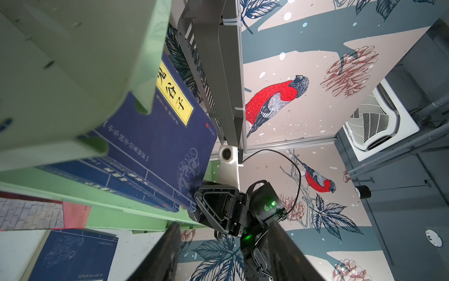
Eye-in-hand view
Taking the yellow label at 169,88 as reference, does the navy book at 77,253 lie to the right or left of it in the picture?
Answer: left
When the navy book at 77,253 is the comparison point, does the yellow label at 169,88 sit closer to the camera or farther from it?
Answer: closer
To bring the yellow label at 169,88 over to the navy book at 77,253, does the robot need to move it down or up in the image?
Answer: down
